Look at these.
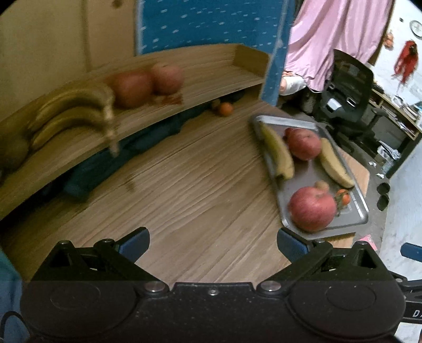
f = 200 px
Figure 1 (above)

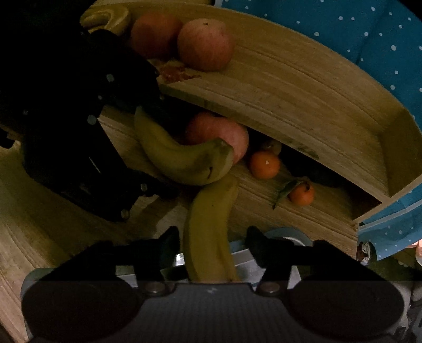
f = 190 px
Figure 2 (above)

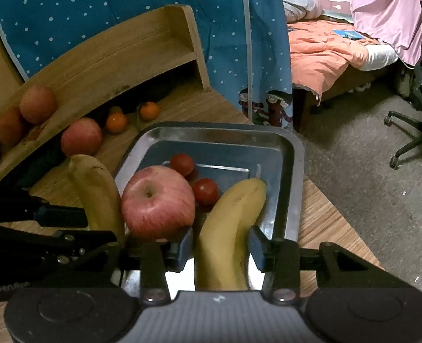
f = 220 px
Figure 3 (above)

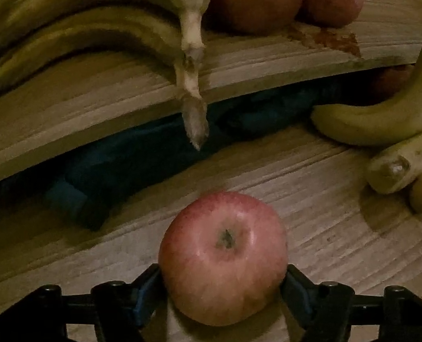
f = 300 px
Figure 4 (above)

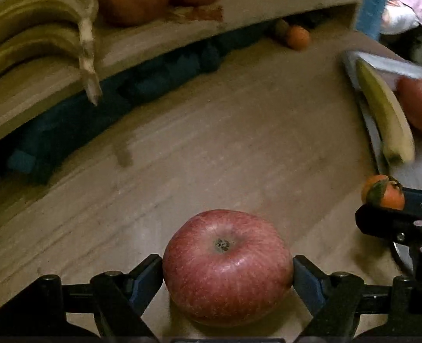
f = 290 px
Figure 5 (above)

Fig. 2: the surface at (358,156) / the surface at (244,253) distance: 6 inches
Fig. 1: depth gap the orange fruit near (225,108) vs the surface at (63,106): 8 inches
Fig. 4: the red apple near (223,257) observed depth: 5 inches
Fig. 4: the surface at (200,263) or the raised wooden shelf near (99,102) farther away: The raised wooden shelf near (99,102)
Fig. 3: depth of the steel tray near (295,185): 7 inches
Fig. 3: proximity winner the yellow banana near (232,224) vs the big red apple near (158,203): The yellow banana
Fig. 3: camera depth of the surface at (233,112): 11 inches
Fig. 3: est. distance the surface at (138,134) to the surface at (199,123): 3 inches
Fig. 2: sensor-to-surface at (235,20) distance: 7 inches
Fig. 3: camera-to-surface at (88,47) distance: 11 inches
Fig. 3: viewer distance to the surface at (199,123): 10 inches
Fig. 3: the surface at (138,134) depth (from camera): 11 inches
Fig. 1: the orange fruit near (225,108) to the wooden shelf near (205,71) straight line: 4 inches
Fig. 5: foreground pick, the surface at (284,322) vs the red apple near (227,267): The red apple near (227,267)
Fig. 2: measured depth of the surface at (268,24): 6 inches
